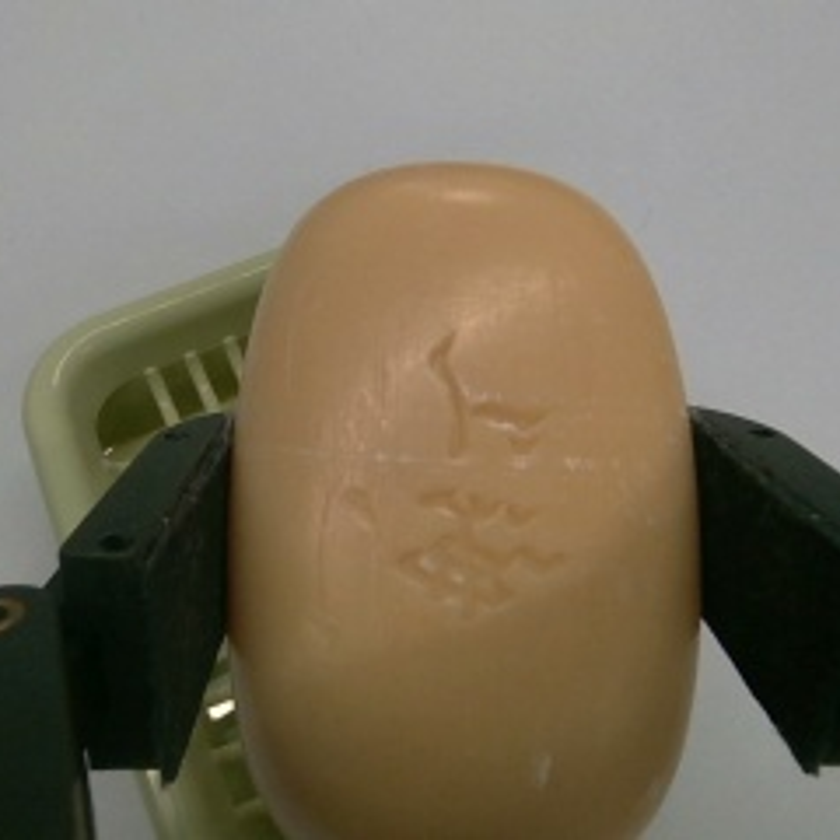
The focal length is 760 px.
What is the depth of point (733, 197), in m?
0.211
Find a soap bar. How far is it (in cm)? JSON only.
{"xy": [467, 607], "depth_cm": 7.4}
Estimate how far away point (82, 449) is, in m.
0.143
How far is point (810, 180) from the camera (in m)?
0.215
